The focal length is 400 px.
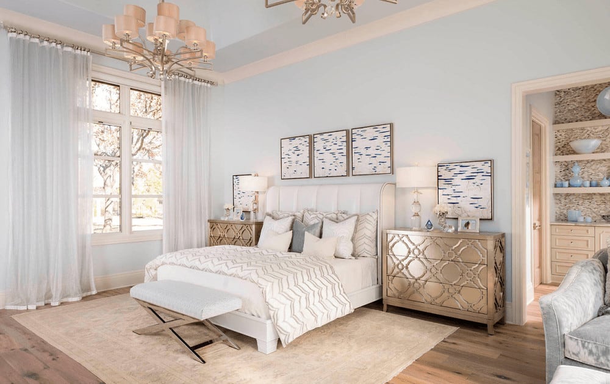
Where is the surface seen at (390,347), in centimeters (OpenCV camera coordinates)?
(66, 121, 309)

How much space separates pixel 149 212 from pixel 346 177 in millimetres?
2894

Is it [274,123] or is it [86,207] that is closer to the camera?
[86,207]

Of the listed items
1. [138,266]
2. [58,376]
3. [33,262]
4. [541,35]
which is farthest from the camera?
[138,266]

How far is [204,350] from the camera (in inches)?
121

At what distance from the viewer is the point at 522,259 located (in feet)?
12.0

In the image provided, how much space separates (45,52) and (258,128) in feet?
8.93

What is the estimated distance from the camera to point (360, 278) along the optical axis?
12.9ft

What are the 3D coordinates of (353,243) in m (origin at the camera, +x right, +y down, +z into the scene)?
(0.53, 0.56, 4.32)

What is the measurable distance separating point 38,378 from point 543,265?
560 centimetres

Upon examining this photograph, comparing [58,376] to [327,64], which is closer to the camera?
[58,376]

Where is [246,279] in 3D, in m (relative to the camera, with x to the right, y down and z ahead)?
(-0.47, 0.70, 3.18)

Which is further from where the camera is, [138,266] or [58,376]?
[138,266]

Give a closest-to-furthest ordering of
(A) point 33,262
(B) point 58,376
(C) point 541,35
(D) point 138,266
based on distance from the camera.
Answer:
(B) point 58,376, (C) point 541,35, (A) point 33,262, (D) point 138,266

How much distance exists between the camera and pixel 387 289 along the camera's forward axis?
13.3 feet

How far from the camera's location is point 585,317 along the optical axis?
2.28m

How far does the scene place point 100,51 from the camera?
16.5 ft

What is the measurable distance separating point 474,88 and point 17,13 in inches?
192

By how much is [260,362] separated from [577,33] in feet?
12.2

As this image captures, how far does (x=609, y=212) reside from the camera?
518cm

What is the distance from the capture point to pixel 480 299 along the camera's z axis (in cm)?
345

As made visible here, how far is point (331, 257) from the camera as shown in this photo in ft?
13.2

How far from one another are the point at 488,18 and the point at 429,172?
5.15ft
